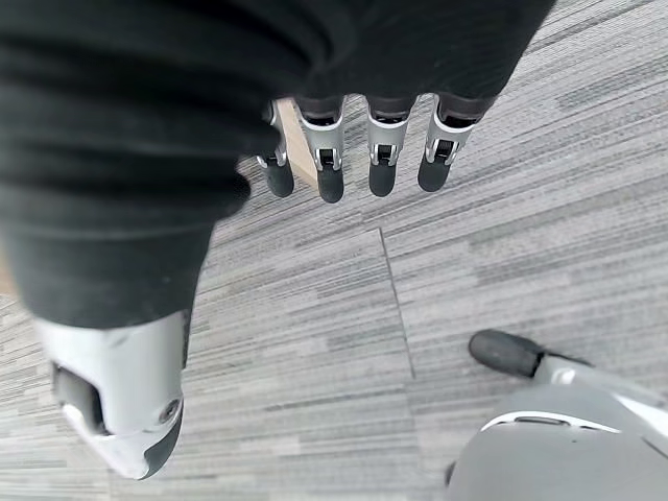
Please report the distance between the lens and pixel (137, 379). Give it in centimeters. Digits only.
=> 7.5
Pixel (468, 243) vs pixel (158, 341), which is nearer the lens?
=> pixel (158, 341)
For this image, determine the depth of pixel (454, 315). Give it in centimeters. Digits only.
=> 54.4
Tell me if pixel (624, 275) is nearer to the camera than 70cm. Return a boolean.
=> True
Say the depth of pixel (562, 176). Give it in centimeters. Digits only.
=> 48.7
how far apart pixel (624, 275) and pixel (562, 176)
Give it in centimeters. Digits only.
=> 16.1
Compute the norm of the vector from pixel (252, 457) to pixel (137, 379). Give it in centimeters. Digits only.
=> 75.6
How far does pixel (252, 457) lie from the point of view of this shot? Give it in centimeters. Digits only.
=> 71.5
